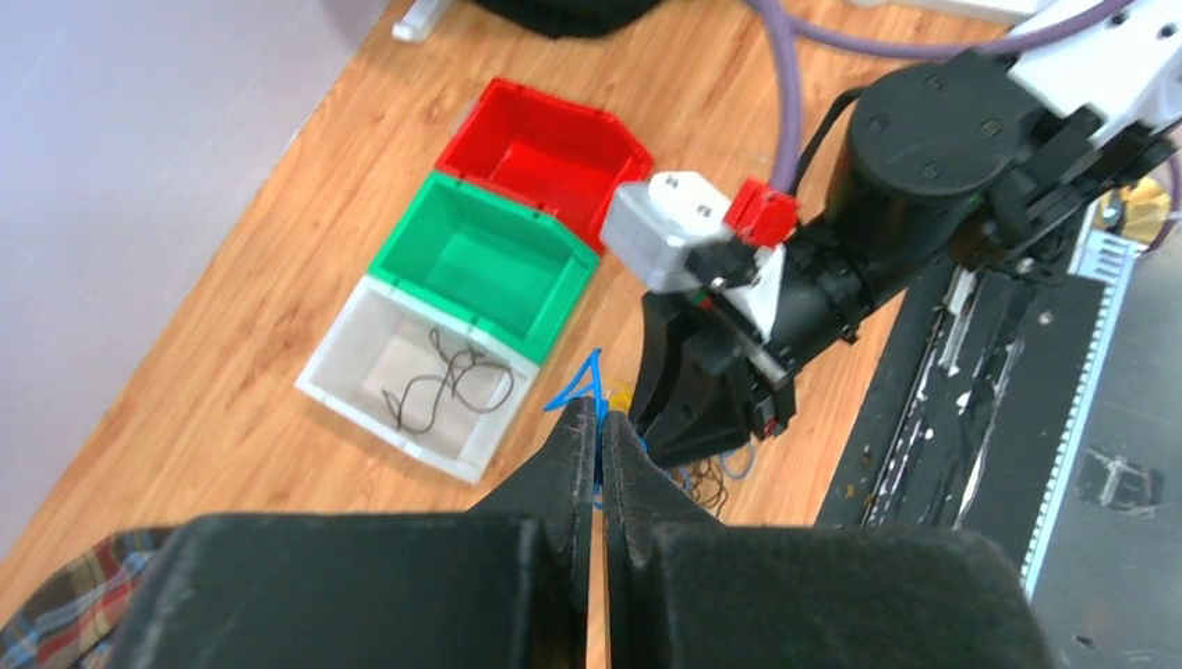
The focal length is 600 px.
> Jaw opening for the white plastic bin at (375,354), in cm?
12.0 cm
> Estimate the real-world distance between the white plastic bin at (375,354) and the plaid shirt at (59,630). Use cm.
34.8 cm
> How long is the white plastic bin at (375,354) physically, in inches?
7.3 in
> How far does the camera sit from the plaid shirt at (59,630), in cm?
51.3 cm
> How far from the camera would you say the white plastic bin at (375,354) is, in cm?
61.0 cm
